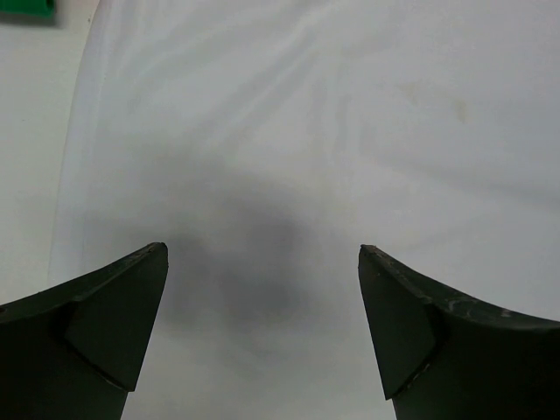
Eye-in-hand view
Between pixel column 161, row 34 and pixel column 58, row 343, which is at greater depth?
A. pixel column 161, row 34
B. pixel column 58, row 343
A.
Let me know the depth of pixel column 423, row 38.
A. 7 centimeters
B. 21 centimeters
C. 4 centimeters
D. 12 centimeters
B.
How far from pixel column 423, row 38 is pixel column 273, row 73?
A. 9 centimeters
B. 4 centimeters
A.
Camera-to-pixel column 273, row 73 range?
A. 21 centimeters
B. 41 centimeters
A.
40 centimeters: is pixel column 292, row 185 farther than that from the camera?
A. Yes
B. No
B.
